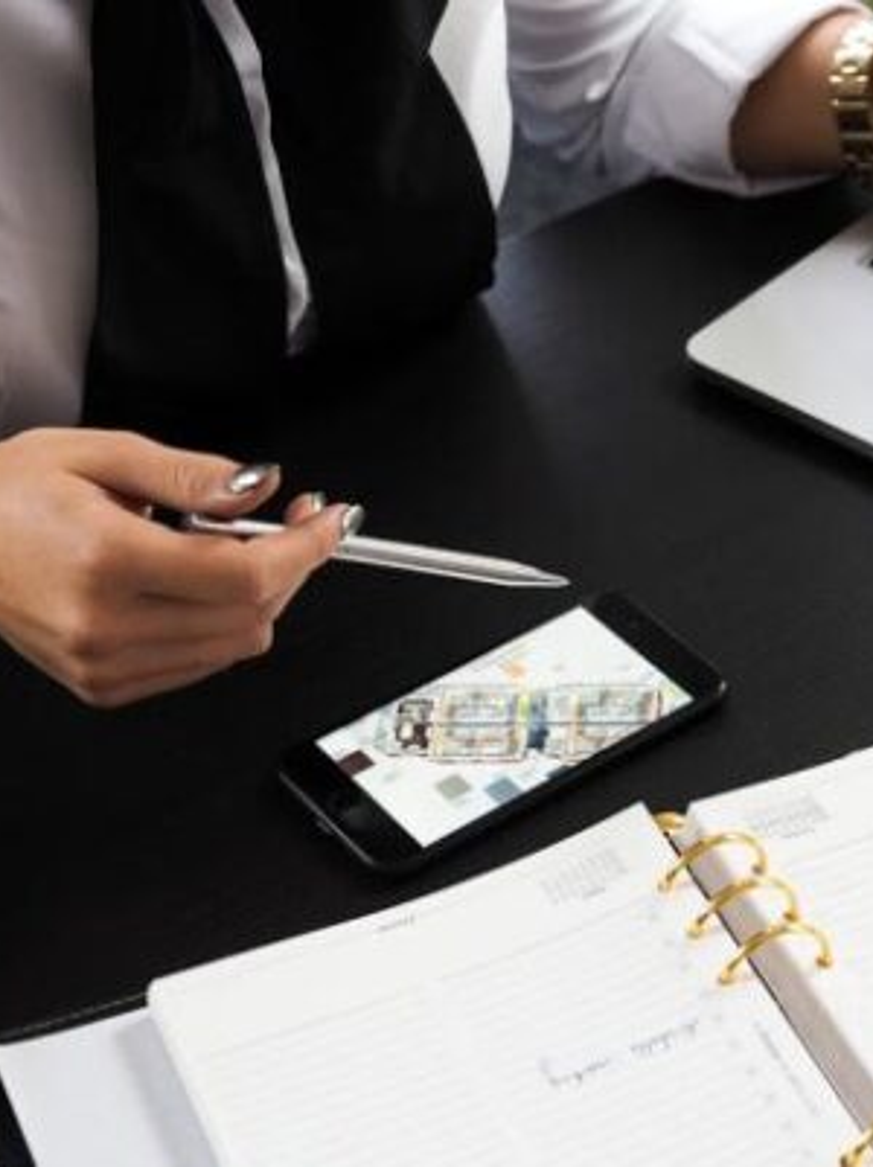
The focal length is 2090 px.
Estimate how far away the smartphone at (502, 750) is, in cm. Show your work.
Edges: (320, 828), (685, 646)
Real size across the view ≈ 15.8 cm
Size in the image = √((685 − 320)² + (828 − 646)²) = 408 px
Depth = focal length × real size / size in the image = 2090 × 15.8 / 408 = 80.9 cm
